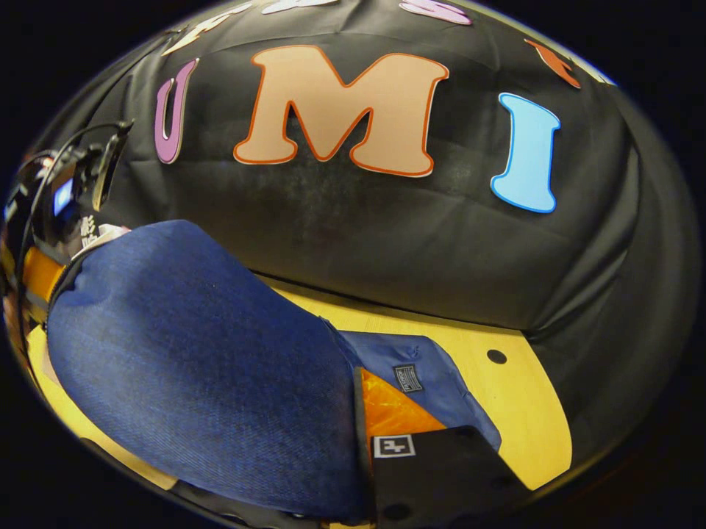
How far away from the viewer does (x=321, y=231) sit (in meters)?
0.44

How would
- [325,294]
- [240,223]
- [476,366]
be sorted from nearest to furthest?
[476,366]
[240,223]
[325,294]

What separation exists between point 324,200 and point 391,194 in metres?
0.12

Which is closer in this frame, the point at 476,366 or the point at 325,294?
the point at 476,366

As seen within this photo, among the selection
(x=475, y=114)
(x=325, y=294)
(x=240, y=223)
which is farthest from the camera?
(x=325, y=294)

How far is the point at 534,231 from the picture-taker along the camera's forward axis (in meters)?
0.38

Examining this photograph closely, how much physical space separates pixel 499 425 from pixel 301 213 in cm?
55.1

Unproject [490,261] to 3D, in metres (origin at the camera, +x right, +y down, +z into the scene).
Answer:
(0.276, -0.009, 0.419)

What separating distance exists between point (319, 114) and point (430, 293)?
440 mm

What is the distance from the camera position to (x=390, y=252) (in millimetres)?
438

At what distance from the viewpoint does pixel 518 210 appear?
1.205ft

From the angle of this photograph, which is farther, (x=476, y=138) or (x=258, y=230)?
(x=258, y=230)

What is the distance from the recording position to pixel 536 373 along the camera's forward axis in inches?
13.80

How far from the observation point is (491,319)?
0.48 metres

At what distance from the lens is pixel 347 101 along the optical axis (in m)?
0.30

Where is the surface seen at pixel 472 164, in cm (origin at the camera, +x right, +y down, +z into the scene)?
(21.2, -20.5, 34.7)

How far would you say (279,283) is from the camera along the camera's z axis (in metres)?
0.54

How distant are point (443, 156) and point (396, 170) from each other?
3.58 inches

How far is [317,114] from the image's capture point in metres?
0.32

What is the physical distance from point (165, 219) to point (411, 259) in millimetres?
621

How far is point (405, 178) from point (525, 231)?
27.3cm

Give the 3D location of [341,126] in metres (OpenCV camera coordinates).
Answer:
(-0.019, -0.261, 0.332)

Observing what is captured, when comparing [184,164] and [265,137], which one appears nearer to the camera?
[265,137]
